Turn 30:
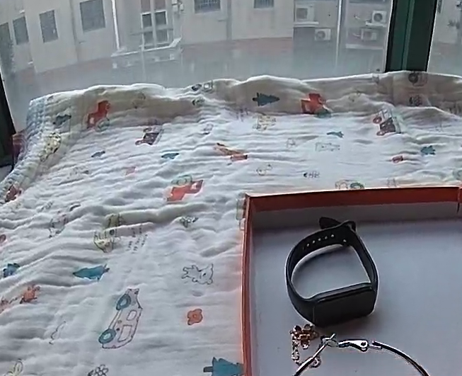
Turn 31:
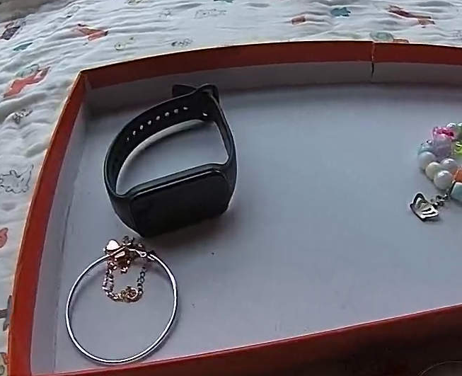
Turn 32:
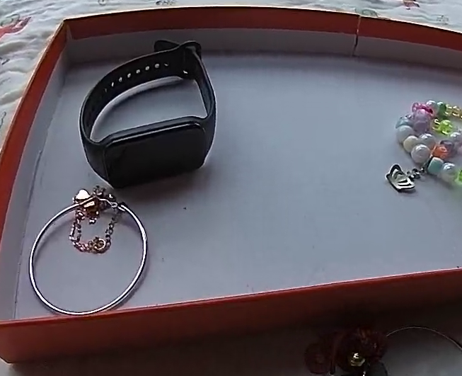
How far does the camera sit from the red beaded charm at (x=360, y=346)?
I'd estimate 13.6 cm.
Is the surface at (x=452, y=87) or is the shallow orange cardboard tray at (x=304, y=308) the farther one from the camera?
That would be the surface at (x=452, y=87).
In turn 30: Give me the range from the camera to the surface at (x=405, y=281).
Estimated at 29.5 cm.
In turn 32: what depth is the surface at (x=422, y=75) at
Roughly 26.9 cm.
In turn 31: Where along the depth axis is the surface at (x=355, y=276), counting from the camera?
16.8 cm.
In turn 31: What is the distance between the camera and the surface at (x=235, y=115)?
25.3 cm or so.
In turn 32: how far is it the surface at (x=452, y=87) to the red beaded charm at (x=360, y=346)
Close to 20.7 cm.
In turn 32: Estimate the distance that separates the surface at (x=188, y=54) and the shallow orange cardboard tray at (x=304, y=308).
15.6 cm or so.
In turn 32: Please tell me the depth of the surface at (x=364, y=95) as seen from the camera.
The surface at (x=364, y=95) sits about 24.2 cm away.
